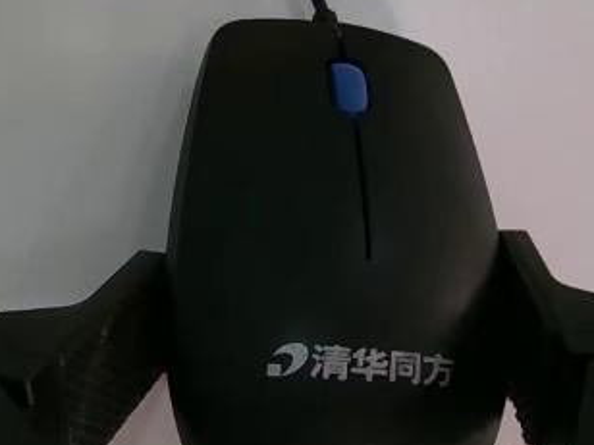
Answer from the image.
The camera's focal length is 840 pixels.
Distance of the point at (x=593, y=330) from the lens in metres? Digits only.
0.128
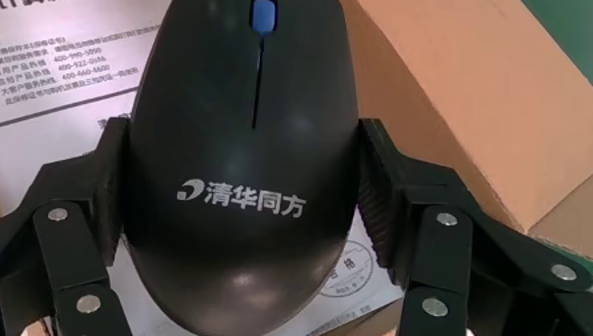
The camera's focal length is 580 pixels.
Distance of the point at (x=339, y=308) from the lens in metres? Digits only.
0.239
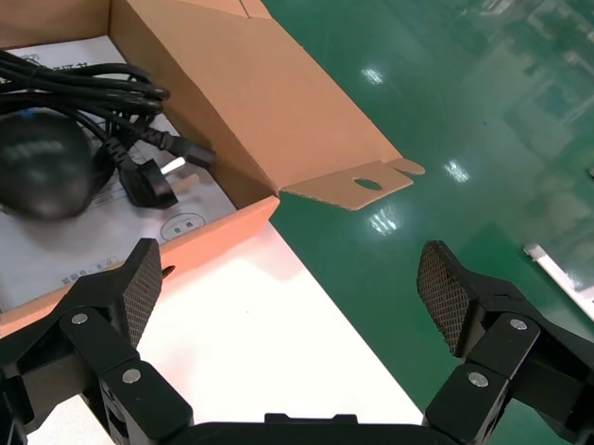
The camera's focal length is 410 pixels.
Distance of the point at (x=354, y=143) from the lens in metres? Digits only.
0.398
